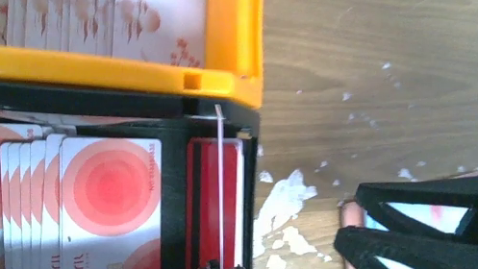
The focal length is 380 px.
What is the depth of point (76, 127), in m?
0.197
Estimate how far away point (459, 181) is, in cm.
19.9
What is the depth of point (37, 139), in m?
0.190
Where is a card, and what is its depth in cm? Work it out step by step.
Pixel: (111, 176)
Opposite edges: (61, 221), (160, 222)
Size in pixels = sqrt((160 - 61)**2 + (222 - 221)**2) = 99 px
Actual size ~ 5.3 cm
Depth = focal length * actual size / size in pixels = 380 * 5.3 / 99 = 20.3 cm
